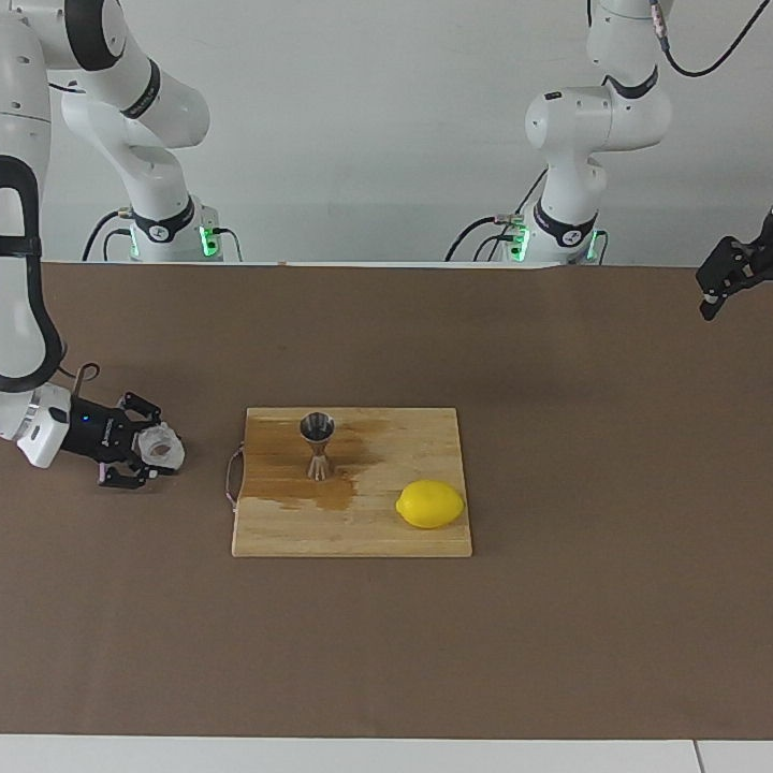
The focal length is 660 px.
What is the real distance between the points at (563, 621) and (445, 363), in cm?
44.5
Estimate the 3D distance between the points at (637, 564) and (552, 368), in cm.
34.7
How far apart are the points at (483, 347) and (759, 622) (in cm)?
55.9
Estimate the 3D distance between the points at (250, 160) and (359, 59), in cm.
39.7
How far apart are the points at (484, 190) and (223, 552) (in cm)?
136.2
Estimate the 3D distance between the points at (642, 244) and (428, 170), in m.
0.741
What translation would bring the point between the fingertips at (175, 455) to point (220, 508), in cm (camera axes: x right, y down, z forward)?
7.8, 7.1, -4.6
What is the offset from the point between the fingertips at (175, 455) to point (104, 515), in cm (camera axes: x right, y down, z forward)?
-8.6, 8.0, -5.7
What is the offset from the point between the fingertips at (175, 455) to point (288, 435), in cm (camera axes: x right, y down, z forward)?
17.0, -3.1, 0.4
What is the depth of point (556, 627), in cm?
85.9
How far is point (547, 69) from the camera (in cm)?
159.5
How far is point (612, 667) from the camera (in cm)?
82.9
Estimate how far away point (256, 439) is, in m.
1.001
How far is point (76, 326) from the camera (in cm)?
114.7
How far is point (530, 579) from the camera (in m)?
0.897
